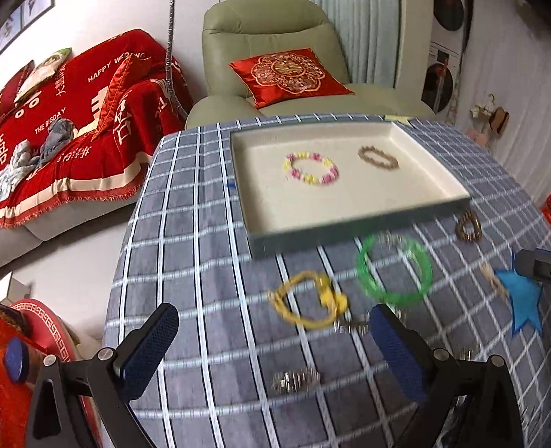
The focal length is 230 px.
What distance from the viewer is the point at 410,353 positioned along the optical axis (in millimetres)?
63

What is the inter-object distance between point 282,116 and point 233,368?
43.6 cm

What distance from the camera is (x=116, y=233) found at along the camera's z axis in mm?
972

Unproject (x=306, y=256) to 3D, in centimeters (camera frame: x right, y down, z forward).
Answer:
(2.9, 2.9, 20.7)

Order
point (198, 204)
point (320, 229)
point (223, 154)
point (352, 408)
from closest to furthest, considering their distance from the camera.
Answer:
point (352, 408), point (320, 229), point (198, 204), point (223, 154)

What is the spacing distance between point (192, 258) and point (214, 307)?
5.8cm

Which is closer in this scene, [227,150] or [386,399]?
[386,399]

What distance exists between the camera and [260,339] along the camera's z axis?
157 mm

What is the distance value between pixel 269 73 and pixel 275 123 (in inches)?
22.64

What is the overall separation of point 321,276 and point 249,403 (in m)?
0.116

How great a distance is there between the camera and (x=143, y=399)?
11.8 cm

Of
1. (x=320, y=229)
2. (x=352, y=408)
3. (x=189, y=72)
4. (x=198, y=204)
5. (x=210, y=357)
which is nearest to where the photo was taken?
(x=352, y=408)

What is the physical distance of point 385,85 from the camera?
1000 millimetres

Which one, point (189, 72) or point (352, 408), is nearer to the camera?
point (352, 408)

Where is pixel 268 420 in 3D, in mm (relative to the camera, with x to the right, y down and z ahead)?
(-4, 133, 115)

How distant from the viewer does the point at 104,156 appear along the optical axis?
2.262 ft

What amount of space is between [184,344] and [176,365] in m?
0.019

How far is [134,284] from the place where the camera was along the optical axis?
0.616ft

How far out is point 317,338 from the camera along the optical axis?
0.156 meters

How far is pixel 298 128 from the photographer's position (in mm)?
336

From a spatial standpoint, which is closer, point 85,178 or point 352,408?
point 352,408

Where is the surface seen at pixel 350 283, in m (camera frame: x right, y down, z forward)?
(0.065, 0.050, 0.186)

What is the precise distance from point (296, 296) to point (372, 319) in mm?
86
